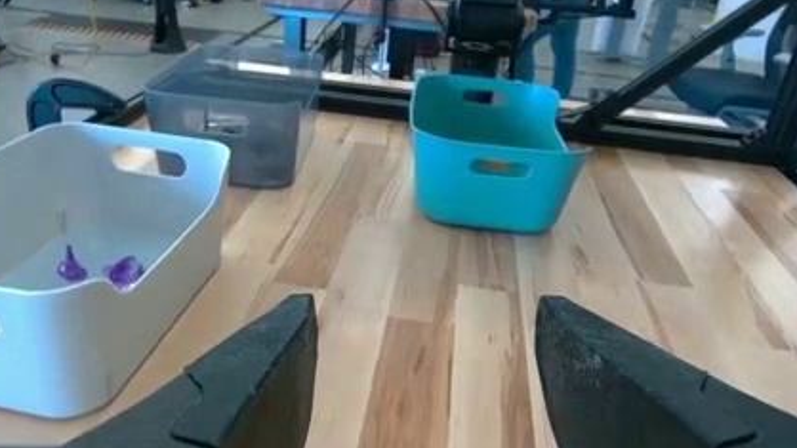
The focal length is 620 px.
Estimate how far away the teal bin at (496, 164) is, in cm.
48.4
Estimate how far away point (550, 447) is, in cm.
31.6
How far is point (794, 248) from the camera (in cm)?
53.5
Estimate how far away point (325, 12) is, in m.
1.768
